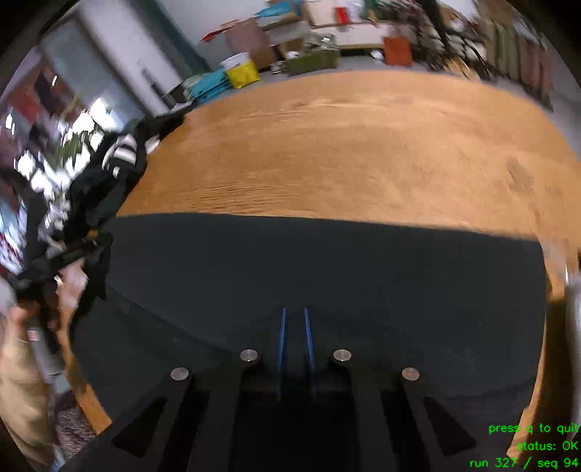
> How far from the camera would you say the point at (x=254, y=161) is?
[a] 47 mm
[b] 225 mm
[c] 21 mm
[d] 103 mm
b
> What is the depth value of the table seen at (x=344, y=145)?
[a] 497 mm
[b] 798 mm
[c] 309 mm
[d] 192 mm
d
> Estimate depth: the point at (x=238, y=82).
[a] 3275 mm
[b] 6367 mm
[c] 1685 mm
c
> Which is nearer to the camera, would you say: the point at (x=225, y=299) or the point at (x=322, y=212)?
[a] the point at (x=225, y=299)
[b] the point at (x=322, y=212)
a
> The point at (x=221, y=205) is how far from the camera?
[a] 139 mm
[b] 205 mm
b
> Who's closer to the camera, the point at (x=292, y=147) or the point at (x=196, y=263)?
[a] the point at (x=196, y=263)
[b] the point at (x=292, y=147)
a
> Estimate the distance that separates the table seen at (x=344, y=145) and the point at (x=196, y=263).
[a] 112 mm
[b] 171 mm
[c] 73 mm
b
